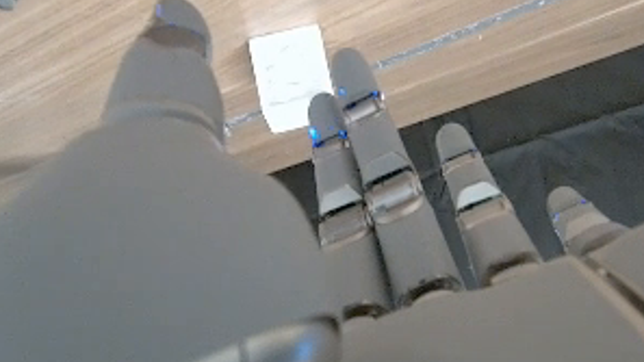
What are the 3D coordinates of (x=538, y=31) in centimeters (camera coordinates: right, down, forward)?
(22.1, -13.9, 46.6)

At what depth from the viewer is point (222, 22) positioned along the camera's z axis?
33.1 centimetres

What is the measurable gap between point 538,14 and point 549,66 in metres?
0.177

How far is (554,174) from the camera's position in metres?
0.626

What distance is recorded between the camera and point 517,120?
64.9 centimetres

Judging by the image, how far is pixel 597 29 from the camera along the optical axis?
0.495m

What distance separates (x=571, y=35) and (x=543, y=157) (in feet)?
0.594

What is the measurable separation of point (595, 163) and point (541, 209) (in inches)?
3.47

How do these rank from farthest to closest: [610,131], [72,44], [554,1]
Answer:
1. [610,131]
2. [554,1]
3. [72,44]

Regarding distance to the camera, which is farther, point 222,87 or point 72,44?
point 222,87

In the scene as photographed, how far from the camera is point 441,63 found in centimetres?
49.2

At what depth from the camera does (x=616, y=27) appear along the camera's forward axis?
0.501m

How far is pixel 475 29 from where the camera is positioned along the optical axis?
0.429 m

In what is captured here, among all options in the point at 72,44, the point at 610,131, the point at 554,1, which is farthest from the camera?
the point at 610,131

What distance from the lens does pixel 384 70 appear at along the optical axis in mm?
475

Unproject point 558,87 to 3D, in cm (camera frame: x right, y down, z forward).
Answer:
(32.5, -11.7, 62.8)

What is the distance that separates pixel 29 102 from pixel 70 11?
0.132m

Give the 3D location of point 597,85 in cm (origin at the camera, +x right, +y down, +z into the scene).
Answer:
(36.9, -11.7, 60.7)

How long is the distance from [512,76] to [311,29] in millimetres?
339

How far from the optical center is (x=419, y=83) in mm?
537

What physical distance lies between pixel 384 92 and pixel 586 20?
0.218 metres

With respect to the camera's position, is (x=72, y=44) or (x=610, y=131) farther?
(x=610, y=131)
